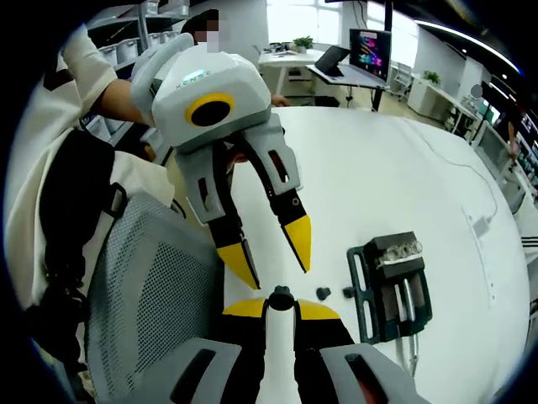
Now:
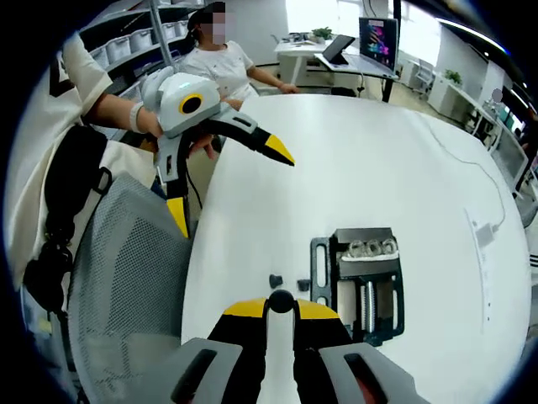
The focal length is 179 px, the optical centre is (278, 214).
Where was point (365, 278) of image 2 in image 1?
[402, 276]
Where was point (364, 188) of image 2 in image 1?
[380, 198]
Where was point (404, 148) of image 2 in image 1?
[404, 156]
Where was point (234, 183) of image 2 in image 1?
[258, 200]
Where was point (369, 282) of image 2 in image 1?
[405, 279]
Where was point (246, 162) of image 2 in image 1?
hidden
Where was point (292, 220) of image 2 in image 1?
[326, 233]
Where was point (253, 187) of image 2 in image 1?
hidden
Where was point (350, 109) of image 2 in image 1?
[350, 121]
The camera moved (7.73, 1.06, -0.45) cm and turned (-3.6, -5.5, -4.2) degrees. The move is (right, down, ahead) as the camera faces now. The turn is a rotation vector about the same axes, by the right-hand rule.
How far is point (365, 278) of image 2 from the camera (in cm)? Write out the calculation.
Same point in image 1: (402, 276)
Lens distortion: too large to triangulate
Estimated depth ≈ 18.0 cm
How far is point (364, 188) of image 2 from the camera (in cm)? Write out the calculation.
Same point in image 1: (380, 198)
Lens distortion: too large to triangulate
Estimated depth ≈ 28.8 cm
